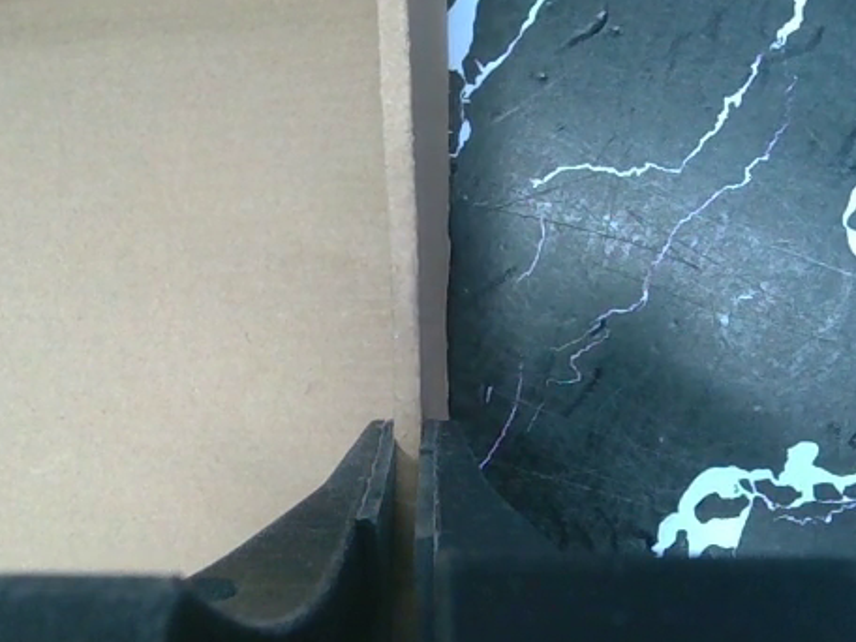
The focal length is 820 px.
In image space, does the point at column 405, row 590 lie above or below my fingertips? Below.
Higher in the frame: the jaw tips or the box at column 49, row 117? The box at column 49, row 117.
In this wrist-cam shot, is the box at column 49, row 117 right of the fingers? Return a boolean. false
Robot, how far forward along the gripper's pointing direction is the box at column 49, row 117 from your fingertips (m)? Approx. 0.091 m.
